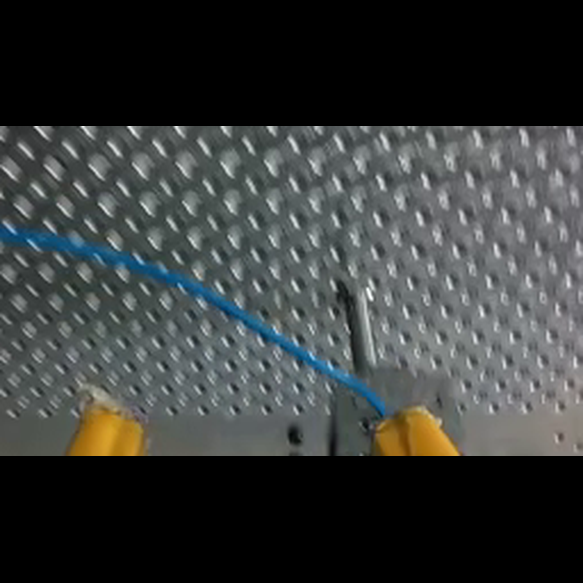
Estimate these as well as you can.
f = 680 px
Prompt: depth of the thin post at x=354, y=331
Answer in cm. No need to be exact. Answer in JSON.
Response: {"value_cm": 34}

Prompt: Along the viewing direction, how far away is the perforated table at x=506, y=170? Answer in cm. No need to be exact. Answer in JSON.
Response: {"value_cm": 32}

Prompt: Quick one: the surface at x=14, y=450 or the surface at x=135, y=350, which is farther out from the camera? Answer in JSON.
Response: {"value": "surface at x=14, y=450"}

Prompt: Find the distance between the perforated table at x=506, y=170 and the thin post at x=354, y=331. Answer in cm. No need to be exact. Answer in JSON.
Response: {"value_cm": 10}

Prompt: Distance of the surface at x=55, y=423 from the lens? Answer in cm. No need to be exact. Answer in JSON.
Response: {"value_cm": 43}

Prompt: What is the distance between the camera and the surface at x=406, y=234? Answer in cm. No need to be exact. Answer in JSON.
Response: {"value_cm": 34}

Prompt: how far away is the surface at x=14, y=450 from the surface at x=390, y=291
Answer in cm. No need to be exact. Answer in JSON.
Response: {"value_cm": 27}

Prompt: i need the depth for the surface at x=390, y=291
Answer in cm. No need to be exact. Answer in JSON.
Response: {"value_cm": 37}

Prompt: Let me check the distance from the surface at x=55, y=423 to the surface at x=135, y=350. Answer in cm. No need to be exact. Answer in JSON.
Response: {"value_cm": 9}

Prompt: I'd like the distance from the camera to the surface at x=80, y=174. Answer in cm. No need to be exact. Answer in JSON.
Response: {"value_cm": 32}

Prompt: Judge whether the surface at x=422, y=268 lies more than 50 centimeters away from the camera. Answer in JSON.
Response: {"value": false}

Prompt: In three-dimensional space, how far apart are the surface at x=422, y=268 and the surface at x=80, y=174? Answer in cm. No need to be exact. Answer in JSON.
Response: {"value_cm": 17}

